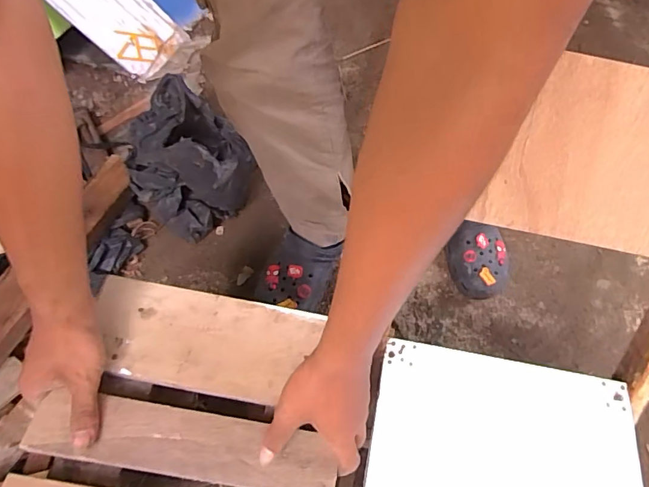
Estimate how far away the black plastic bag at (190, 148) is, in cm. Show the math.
Edges: (137, 116), (236, 215)
Physical size ≈ 24.6 cm
Size in pixels = √((236 − 137)² + (215 − 116)²) = 140 px
Focal length ≈ 470 px
Distance from the camera = focal length × physical size / size in pixels = 470 × 24.6 / 140 = 82.6 cm
